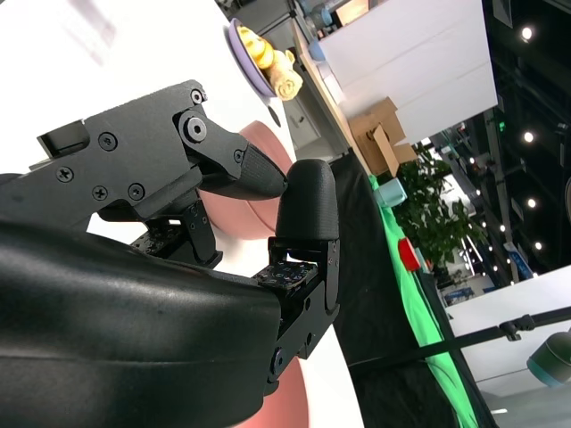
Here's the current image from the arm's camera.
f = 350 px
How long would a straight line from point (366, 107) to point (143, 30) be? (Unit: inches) 81.8in
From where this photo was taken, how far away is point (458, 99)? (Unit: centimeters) 236.3cm
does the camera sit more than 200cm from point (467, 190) yes
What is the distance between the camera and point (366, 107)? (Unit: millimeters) 2317mm
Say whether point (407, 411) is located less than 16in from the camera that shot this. no
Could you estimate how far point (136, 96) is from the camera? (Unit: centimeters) 34.2cm
